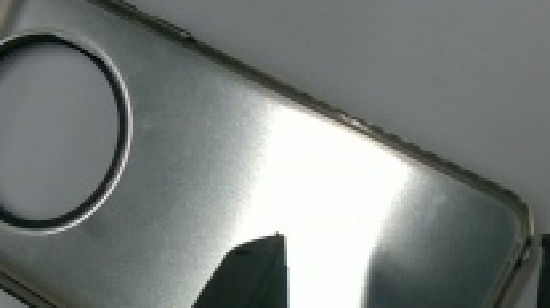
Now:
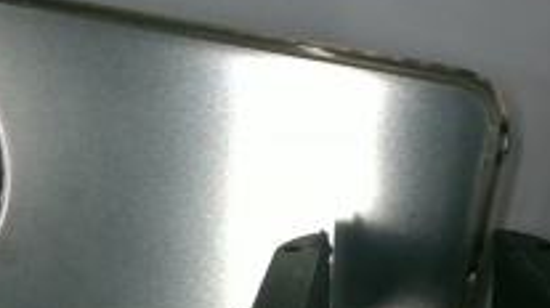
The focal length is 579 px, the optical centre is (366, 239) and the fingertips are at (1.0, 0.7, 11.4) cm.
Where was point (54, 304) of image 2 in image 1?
[119, 280]
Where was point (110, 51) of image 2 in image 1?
[238, 98]
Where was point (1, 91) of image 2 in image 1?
[142, 105]
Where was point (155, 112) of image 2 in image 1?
[247, 149]
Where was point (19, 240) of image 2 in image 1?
[111, 221]
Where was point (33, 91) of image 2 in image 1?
[167, 112]
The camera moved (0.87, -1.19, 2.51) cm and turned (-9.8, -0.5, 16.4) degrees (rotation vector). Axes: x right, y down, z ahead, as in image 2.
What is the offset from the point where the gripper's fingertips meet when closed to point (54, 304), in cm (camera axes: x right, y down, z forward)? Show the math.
Same point in image 1: (119, 280)
Lens distortion: small
Corrected for the turn = (119, 280) rotated by (9.8, 0.5, -16.4) degrees = (134, 249)
Parallax in x = 134 - 54 = 80 px
Pixels from centre = 134 - 366 = -232 px
Depth = (focal length * move right - pixels from centre * move ahead) / parallax = (579 * 0.87 - (-232) * 2.51) / 80 = (503.73 - (-582.32)) / 80 = 1086.05 / 80 = 13.6 cm
Right of the camera = (x - centre x) * depth / focal length = (54 - 366) * 13.6 / 579 = -7.3 cm
Down from the camera = (y - centre y) * depth / focal length = (304 - 239) * 13.6 / 579 = 1.5 cm
From the fingertips = (right, down, depth) - fingertips = (-7.3, 1.5, 13.6) - (1.0, 0.7, 11.4) = (-8.3, 0.8, 2.2) cm
Between the fingers? no
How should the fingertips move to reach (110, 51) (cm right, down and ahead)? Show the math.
Same point in image 1: (238, 98)
Lens distortion: small
Corrected for the turn = (238, 98) rotated by (9.8, 0.5, -16.4) degrees = (186, 34)
Parallax in x = 186 - 110 = 76 px
Pixels from centre = 186 - 366 = -180 px
Depth = (focal length * move right - pixels from centre * move ahead) / parallax = (579 * 0.87 - (-180) * 2.51) / 76 = (503.73 - (-451.8)) / 76 = 955.53 / 76 = 12.6 cm
Right of the camera = (x - centre x) * depth / focal length = (110 - 366) * 12.6 / 579 = -5.6 cm
Down from the camera = (y - centre y) * depth / focal length = (51 - 239) * 12.6 / 579 = -4.1 cm
From the fingertips = (right, down, depth) - fingertips = (-5.6, -4.1, 12.6) - (1.0, 0.7, 11.4) = (-6.6, -4.8, 1.2) cm
Between the fingers? no
